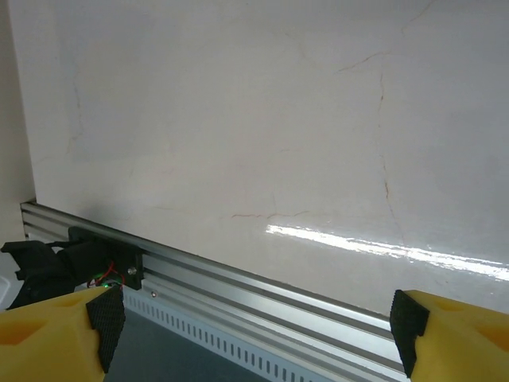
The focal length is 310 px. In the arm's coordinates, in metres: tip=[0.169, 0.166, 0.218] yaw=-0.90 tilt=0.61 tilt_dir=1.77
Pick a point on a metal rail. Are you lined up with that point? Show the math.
Metal rail: at (312, 337)
Spot straight below the gripper: (386, 190)
Gap right in the picture ~ -0.061 m
Gap up in the picture ~ -0.171 m
Picture right, in the arm's axes = (cos(yaw), sin(yaw)) = (cos(-0.90), sin(-0.90)) = (0.622, -0.783)
Picture up, in the arm's axes = (-sin(yaw), cos(yaw)) = (0.783, 0.622)
Move = gap right * picture right + gap up * picture up = -0.061 * (0.622, -0.783) + (-0.171) * (0.783, 0.622) = (-0.172, -0.059) m
Target = tip + move = (0.169, 0.166) + (-0.172, -0.059) = (-0.003, 0.107) m
Length of the move = sqrt((-0.172)**2 + (-0.059)**2) = 0.182 m
Lined up (within 0.02 m)? 0.182 >= 0.02, so no
